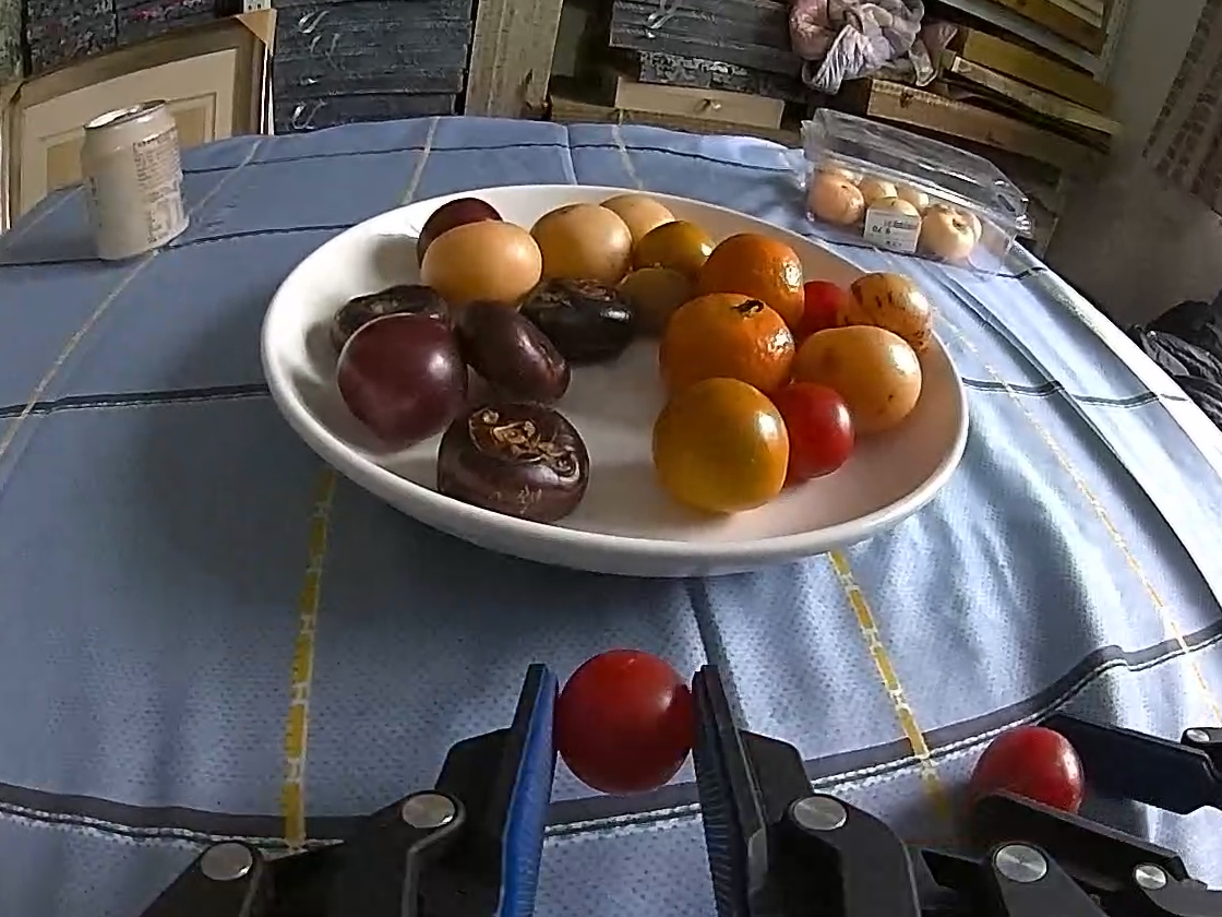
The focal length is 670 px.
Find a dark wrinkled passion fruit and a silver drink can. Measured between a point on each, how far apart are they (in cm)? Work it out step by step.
Dark wrinkled passion fruit: pixel (515, 459), depth ≈ 16.6 cm
Silver drink can: pixel (133, 143), depth ≈ 25.3 cm
Difference across the image ≈ 31.0 cm
Depth difference = 25.3 - 16.6 = 8.7 cm
Total distance = sqrt(difference across the image^2 + depth difference^2) = sqrt(31.0^2 + 8.7^2) = 32.2 cm
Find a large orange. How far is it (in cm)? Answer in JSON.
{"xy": [758, 266], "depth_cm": 23.7}
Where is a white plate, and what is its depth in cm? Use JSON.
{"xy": [612, 513], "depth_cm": 19.1}
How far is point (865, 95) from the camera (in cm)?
105.9
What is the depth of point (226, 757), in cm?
13.2
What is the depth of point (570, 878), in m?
0.13
